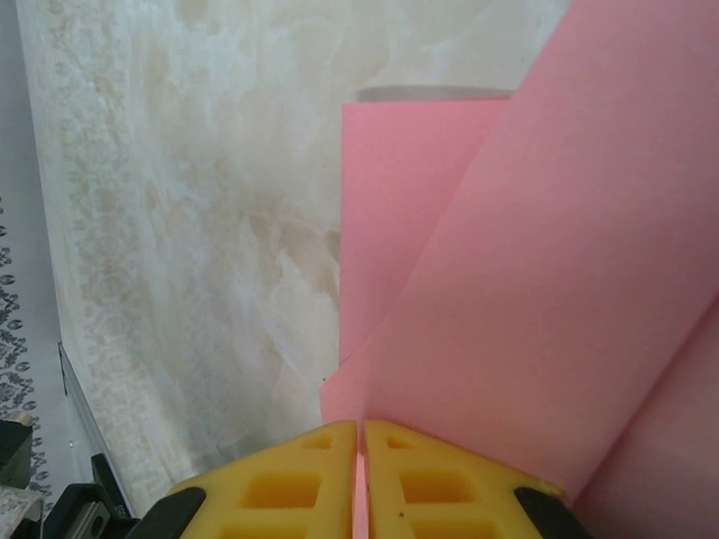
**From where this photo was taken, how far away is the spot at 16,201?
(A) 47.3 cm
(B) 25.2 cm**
A

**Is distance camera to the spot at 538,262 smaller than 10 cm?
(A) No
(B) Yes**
B

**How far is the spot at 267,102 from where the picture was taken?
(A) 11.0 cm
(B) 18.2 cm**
A

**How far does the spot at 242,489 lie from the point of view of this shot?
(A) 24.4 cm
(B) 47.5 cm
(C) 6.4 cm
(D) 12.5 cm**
C

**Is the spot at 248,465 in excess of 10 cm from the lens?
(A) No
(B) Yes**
A

